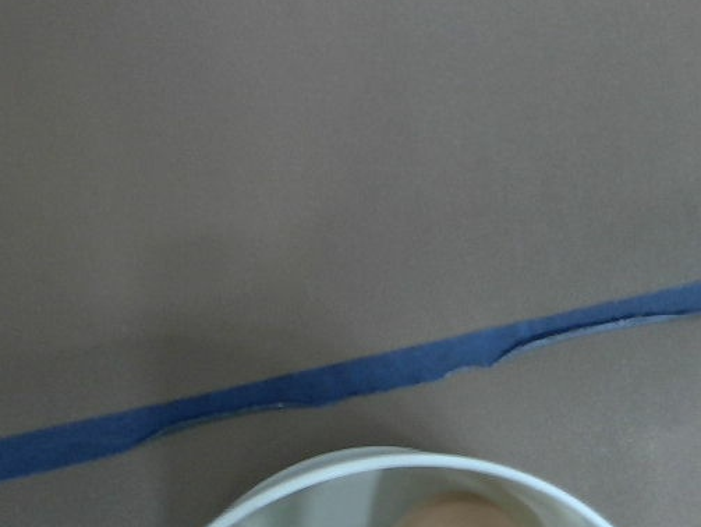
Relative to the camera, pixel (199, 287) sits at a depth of 161 millimetres.
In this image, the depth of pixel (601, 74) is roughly 172 millimetres.
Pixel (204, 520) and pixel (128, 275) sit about 63 millimetres from each other.
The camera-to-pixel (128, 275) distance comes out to 160 millimetres.
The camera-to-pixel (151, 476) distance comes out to 160 millimetres.
